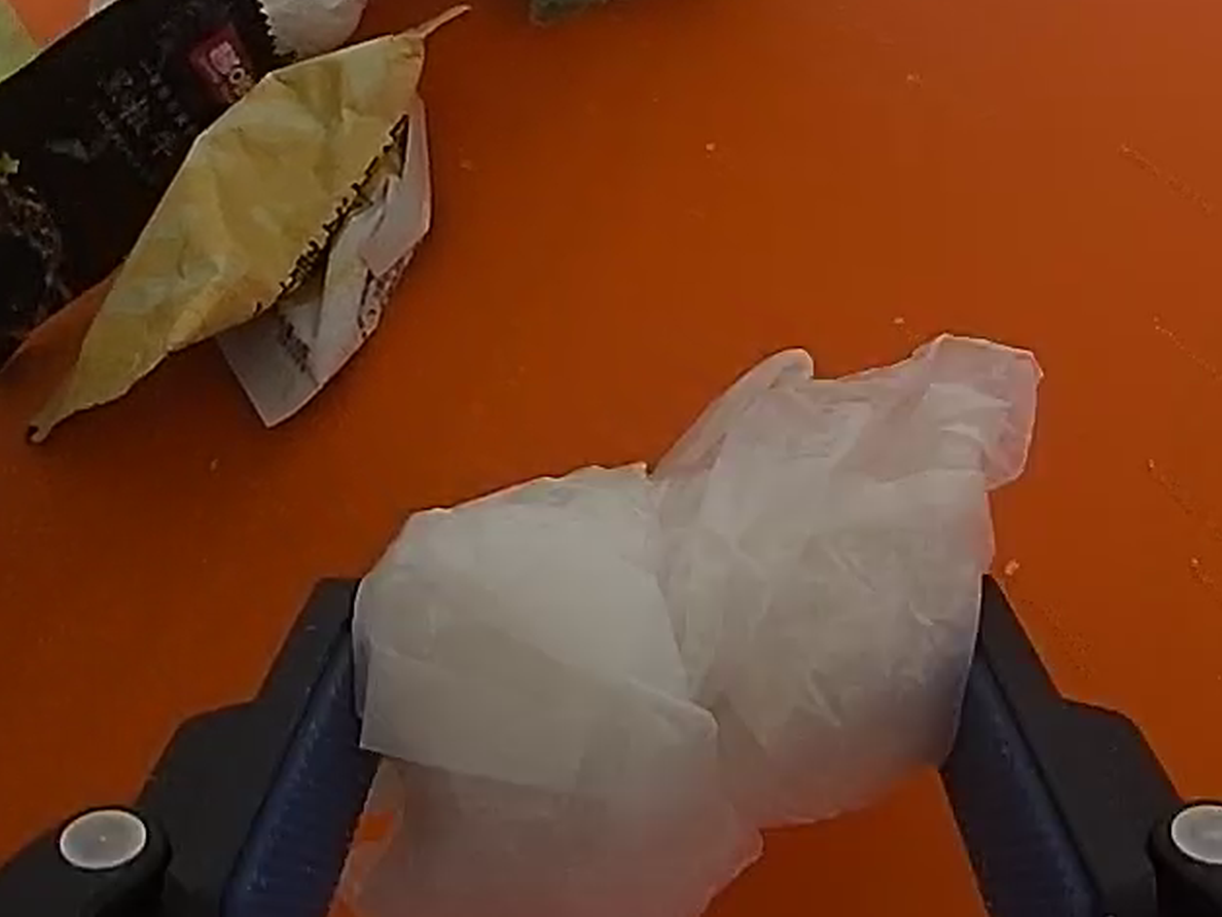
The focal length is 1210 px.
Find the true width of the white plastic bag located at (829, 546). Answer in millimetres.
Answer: Probably around 29mm.
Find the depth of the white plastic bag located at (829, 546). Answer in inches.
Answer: The white plastic bag located at (829, 546) sits about 4.1in away.
